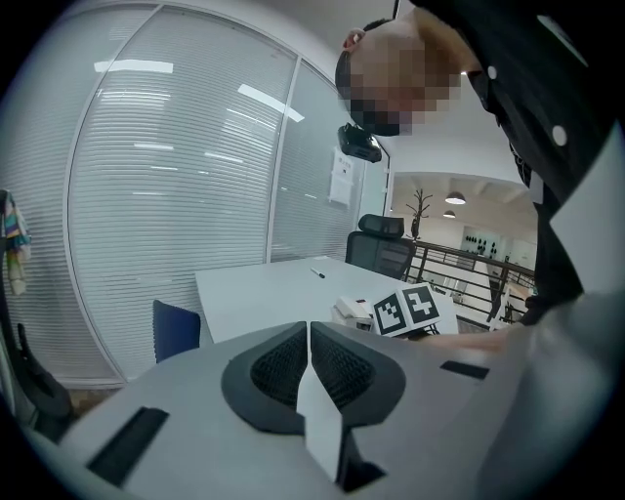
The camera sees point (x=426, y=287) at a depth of 191 mm.
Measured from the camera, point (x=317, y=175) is 1038 mm away.
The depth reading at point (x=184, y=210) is 547 mm.
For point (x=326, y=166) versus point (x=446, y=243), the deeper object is point (x=446, y=243).
